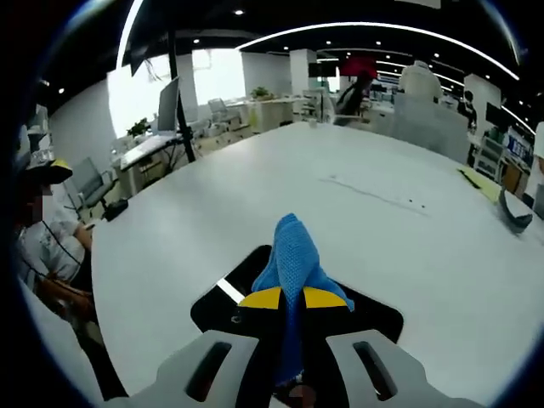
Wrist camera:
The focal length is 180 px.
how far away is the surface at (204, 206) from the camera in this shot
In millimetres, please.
367 millimetres.
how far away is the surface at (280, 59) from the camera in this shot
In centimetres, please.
475.6 centimetres.
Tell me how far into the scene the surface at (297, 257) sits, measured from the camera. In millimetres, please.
122 millimetres.
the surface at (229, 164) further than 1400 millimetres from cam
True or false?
False.
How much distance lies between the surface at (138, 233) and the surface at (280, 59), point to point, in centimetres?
701.0 centimetres.
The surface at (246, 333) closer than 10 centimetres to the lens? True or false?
True.
